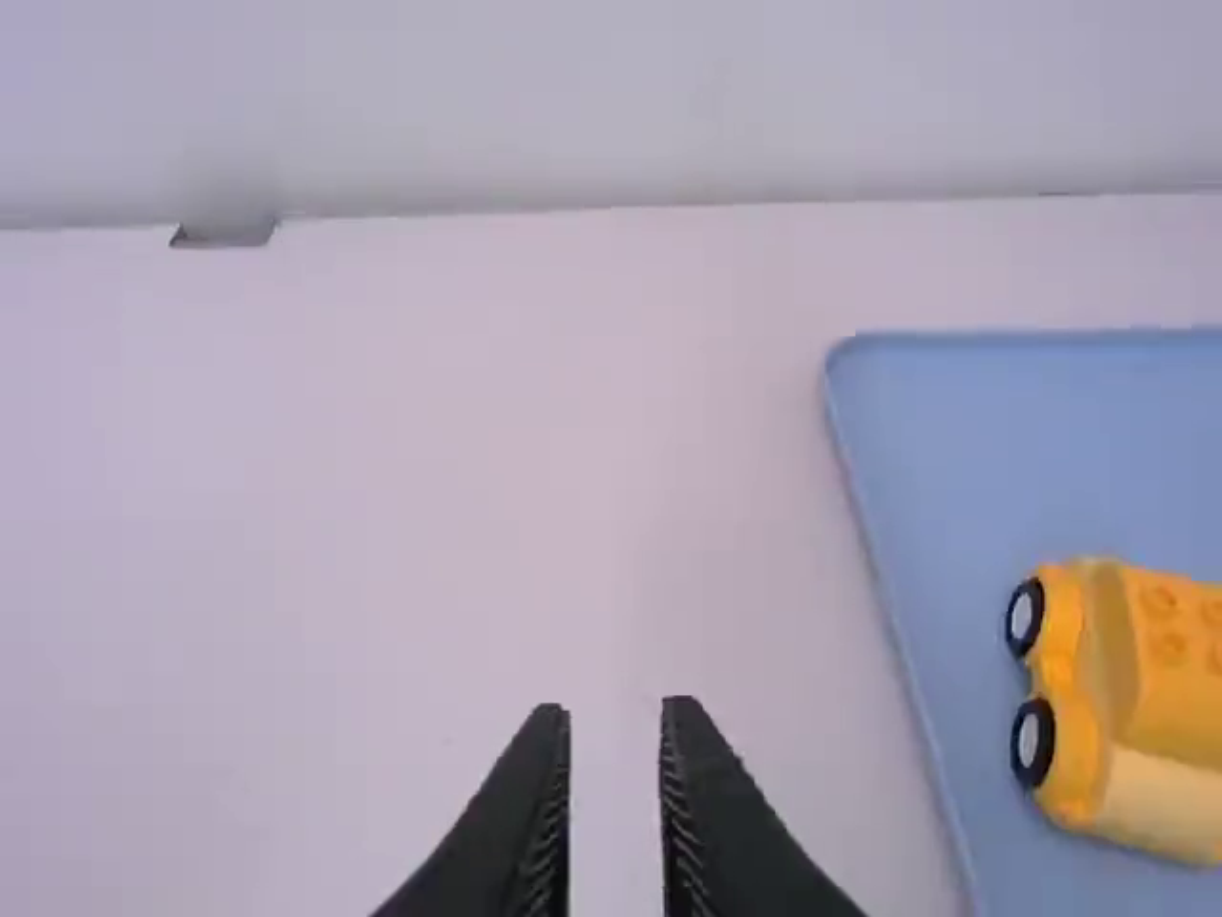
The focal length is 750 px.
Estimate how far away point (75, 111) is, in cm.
47.9
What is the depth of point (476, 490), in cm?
34.7
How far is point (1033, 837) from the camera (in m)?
0.241
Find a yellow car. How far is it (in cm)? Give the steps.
Position in the image: (1117, 726)
Endpoints: (1113, 560), (1113, 839)
Span in pixels = 839 - 560 = 279 px
True span: about 8.8 cm
Depth = focal length * true span / span in pixels = 750 * 8.8 / 279 = 23.7 cm
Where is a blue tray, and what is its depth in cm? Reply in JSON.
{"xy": [1003, 453], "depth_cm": 35.2}
